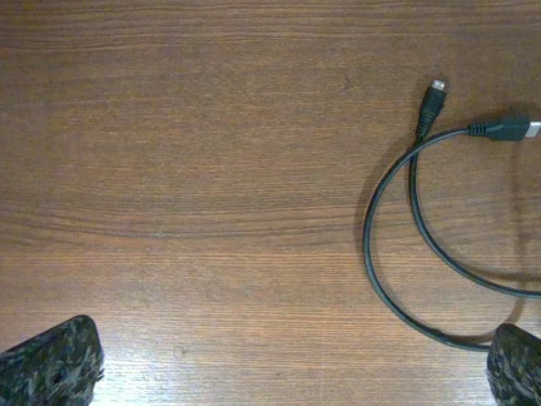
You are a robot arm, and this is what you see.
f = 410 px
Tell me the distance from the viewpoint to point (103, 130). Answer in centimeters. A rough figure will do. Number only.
36
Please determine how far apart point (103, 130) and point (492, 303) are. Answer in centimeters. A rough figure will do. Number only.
36
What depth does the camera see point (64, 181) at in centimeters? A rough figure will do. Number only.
37
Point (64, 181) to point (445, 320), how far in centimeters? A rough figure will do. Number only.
35
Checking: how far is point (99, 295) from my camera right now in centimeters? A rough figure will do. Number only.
37
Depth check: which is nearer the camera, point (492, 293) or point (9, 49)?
point (492, 293)
